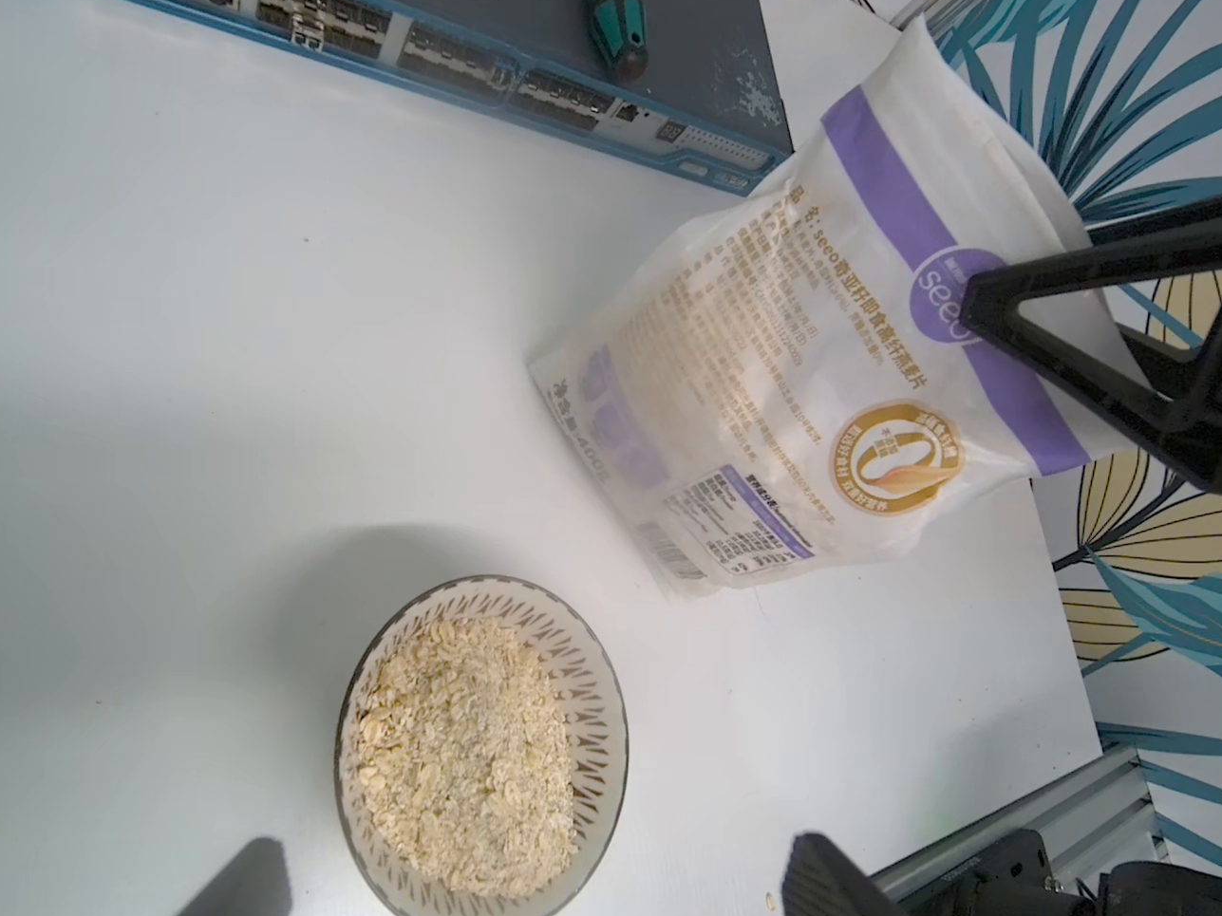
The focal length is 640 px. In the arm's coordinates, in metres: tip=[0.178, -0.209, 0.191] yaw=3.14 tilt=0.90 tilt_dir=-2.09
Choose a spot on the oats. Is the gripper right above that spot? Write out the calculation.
Oats: at (461, 760)
Where the gripper would land: (283, 760)
Gap right in the picture ≈ 0.051 m
Gap up in the picture ≈ 0.001 m
Picture right, in the arm's axes = (cos(yaw), sin(yaw)) = (cos(3.14), sin(3.14)) = (-1.000, 0.002)
Picture up, in the arm's axes = (-sin(yaw), cos(yaw)) = (-0.002, -1.000)
Move = gap right × picture right + gap up × picture up = 0.051 × (-1.000, 0.002) + 0.001 × (-0.002, -1.000) = (-0.051, -0.001) m
Target = tip + move = (0.178, -0.209) + (-0.051, -0.001) = (0.127, -0.210) m
Distance to move = √((-0.051)² + (-0.001)²) = 0.051 m
Lined up (within 0.02 m)? 0.051 ≥ 0.02, so no
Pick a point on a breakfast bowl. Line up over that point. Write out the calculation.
Breakfast bowl: at (600, 721)
Where the gripper would land: (283, 760)
Gap right in the picture ≈ 0.111 m
Gap up in the picture ≈ 0.012 m
Picture right, in the arm's axes = (cos(yaw), sin(yaw)) = (cos(3.14), sin(3.14)) = (-1.000, 0.002)
Picture up, in the arm's axes = (-sin(yaw), cos(yaw)) = (-0.002, -1.000)
Move = gap right × picture right + gap up × picture up = 0.111 × (-1.000, 0.002) + 0.012 × (-0.002, -1.000) = (-0.111, -0.012) m
Target = tip + move = (0.178, -0.209) + (-0.111, -0.012) = (0.067, -0.221) m
Distance to move = √((-0.111)² + (-0.012)²) = 0.112 m
Lined up before moving (within 0.02 m)? 0.112 ≥ 0.02, so no
